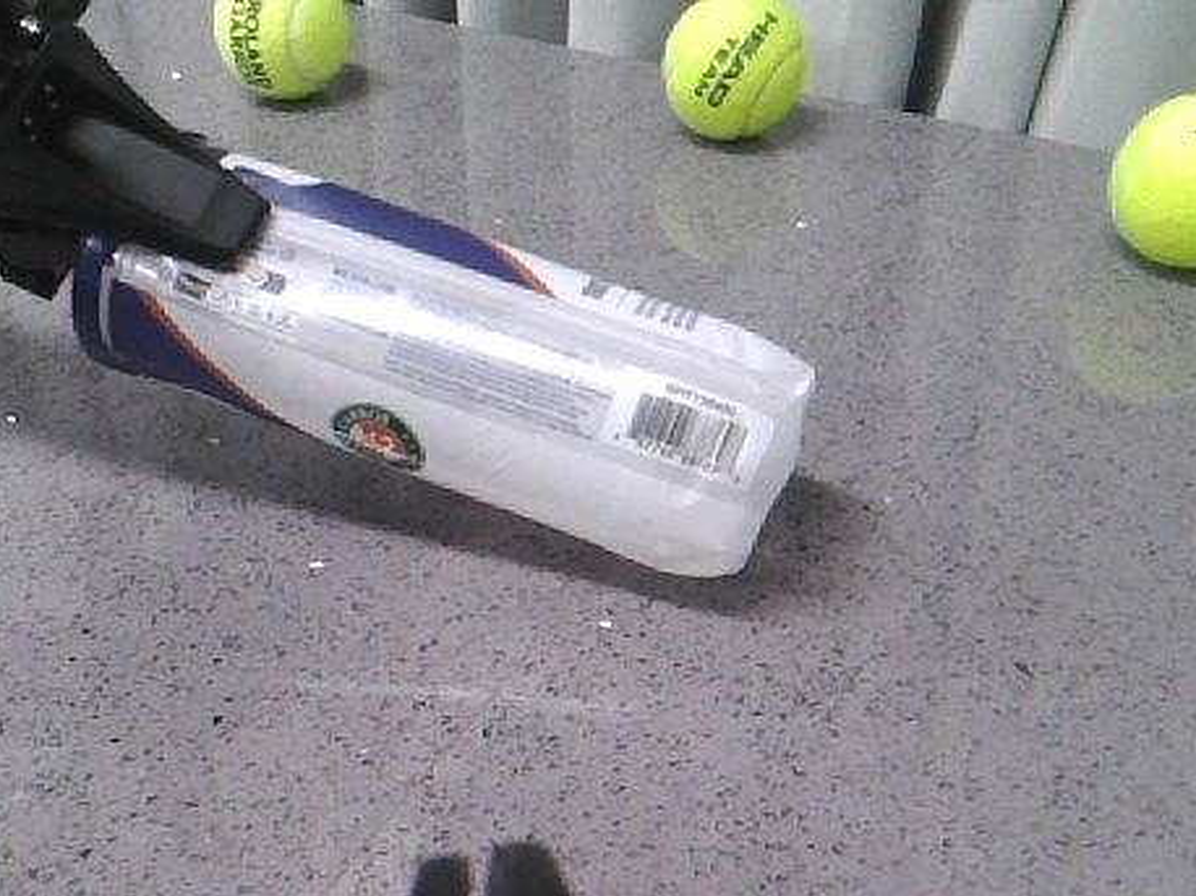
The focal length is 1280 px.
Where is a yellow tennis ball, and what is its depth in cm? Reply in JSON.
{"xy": [285, 50], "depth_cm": 64.4}
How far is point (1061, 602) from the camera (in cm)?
38.4
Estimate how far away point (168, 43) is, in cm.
73.5
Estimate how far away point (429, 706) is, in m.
0.360
